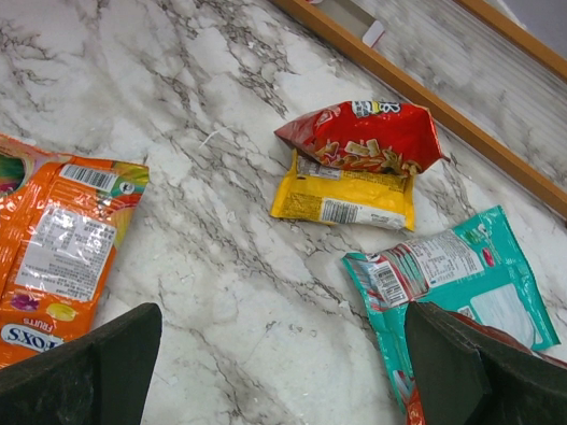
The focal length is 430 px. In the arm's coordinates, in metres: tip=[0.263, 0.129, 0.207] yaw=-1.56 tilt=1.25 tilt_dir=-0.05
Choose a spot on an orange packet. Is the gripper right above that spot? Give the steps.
Orange packet: at (52, 251)
Spot straight below the gripper: (239, 369)
Gap right in the image ≈ -0.135 m
Gap up in the image ≈ 0.072 m
Image right, in the arm's axes = (cos(yaw), sin(yaw)) = (cos(-1.56), sin(-1.56)) = (0.011, -1.000)
Image up, in the arm's axes = (-sin(yaw), cos(yaw)) = (1.000, 0.011)
Move = gap right · image right + gap up · image up = -0.135 · (0.011, -1.000) + 0.072 · (1.000, 0.011) = (0.071, 0.136) m
Goal = tip + move = (0.263, 0.129) + (0.071, 0.136) = (0.334, 0.265) m
Distance to move = √(0.071² + 0.136²) = 0.153 m
Lined up (within 0.02 m)? 0.153 ≥ 0.02, so no
